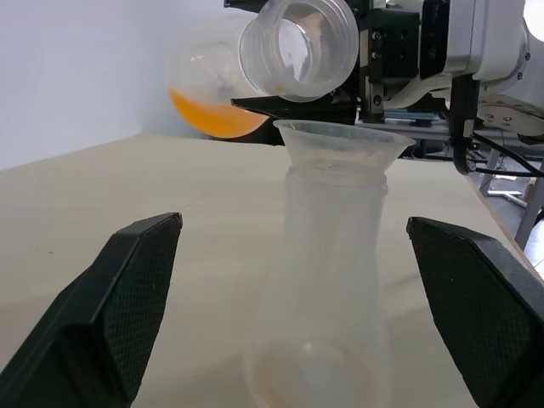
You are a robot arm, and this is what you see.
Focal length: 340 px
depth at point (x=533, y=42) = 8 inches
depth at point (x=525, y=120) = 10 inches
depth at point (x=291, y=92) = 7 inches
depth at point (x=477, y=76) = 6 inches
depth at point (x=399, y=31) = 7 inches
depth at point (x=151, y=272) = 3 inches
